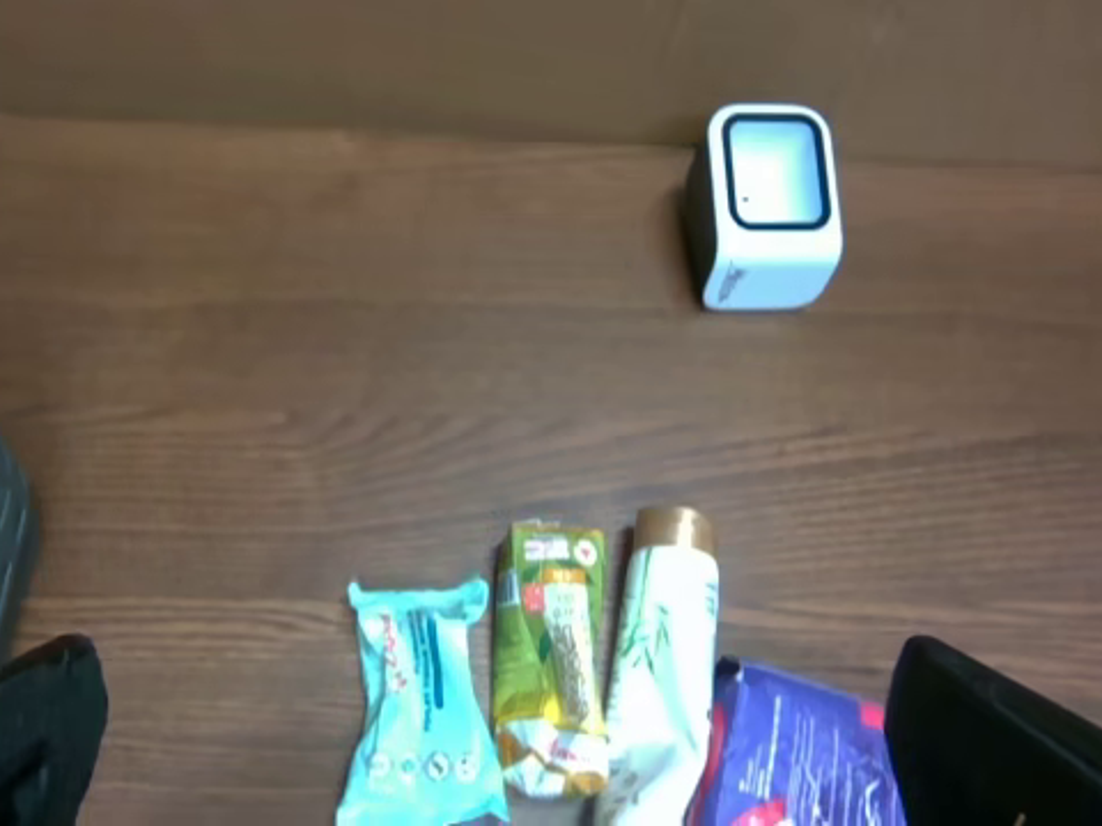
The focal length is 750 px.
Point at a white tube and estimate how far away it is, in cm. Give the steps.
Position in the image: (657, 655)
Endpoints: (612, 681), (710, 692)
Apparent size = √((710 - 612)² + (692 - 681)²) = 99 px
True size ≈ 5.0 cm
Depth = focal length × true size / apparent size = 750 × 5.0 / 99 = 37.9 cm
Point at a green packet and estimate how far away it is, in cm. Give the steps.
Position in the image: (547, 655)
Endpoints: (492, 661), (595, 661)
Apparent size = 595 - 492 = 103 px
True size ≈ 5.5 cm
Depth = focal length × true size / apparent size = 750 × 5.5 / 103 = 40.0 cm
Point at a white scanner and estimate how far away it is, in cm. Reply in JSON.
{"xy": [770, 205], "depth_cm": 49.8}
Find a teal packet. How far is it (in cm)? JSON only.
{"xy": [423, 733], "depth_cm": 37.4}
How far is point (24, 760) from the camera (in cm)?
8.0
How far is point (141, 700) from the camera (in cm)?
39.6
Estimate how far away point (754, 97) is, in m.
0.57
